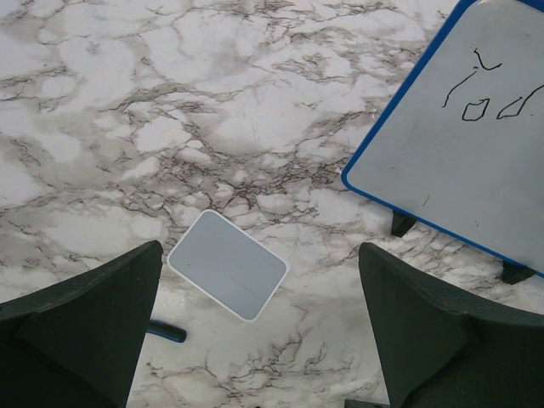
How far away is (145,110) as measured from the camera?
0.369 m

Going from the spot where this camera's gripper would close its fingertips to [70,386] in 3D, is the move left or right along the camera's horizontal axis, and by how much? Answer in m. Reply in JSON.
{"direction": "left", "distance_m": 0.045}

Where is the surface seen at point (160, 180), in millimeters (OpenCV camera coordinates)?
(-121, -29, 352)

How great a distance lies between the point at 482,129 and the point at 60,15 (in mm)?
459

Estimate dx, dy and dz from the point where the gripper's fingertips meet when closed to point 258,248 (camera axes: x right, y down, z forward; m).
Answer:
(-0.009, 0.021, 0.177)

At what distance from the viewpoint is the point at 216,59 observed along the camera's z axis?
1.297 ft

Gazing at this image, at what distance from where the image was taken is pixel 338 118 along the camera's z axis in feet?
1.302

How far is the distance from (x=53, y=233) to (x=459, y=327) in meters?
0.363

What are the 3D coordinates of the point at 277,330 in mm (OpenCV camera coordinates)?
(3, 121, 330)

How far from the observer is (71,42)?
0.377 metres

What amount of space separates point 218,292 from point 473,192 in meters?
0.253

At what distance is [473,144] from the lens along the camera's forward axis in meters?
0.264

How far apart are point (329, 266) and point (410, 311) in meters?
0.262

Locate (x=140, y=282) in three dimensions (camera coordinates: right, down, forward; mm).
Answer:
(-51, 28, 126)

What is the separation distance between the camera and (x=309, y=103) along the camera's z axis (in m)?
0.397

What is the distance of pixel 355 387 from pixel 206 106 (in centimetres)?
33.7

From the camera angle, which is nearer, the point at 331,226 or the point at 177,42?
the point at 331,226

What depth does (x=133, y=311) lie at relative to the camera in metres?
0.119

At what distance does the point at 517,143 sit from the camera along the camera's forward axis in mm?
251

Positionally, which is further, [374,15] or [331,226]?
[374,15]

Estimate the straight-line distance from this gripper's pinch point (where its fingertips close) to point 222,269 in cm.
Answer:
17.7

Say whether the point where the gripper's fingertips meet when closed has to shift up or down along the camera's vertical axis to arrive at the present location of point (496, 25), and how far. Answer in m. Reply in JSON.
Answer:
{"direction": "up", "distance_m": 0.129}

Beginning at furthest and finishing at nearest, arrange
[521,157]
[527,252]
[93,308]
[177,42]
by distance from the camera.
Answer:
[177,42]
[527,252]
[521,157]
[93,308]

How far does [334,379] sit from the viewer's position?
0.326 meters

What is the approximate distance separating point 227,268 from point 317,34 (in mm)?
315

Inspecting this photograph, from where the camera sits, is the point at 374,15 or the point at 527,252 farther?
the point at 374,15

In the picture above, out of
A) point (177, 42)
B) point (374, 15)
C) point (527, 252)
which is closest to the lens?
point (527, 252)
